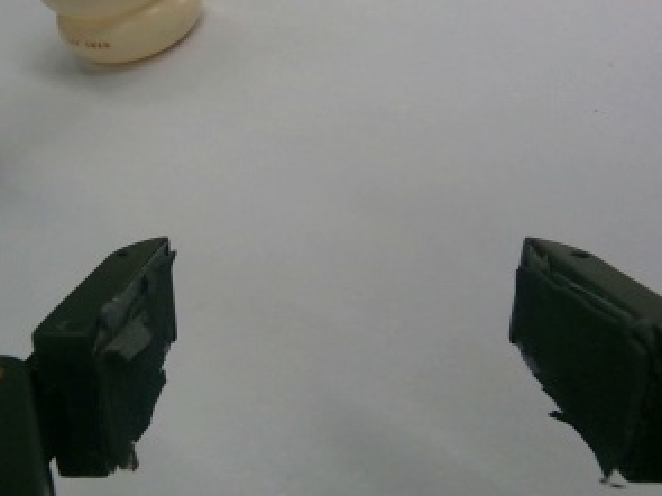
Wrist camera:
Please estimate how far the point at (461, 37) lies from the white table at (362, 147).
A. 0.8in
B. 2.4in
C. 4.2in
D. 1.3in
C
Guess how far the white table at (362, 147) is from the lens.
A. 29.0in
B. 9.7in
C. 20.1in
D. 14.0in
B
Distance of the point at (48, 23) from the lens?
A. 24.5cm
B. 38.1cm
B
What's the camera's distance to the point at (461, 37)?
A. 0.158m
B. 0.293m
B
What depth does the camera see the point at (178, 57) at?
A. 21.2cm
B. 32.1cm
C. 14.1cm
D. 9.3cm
B
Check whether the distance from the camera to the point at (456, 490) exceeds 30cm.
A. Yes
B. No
B
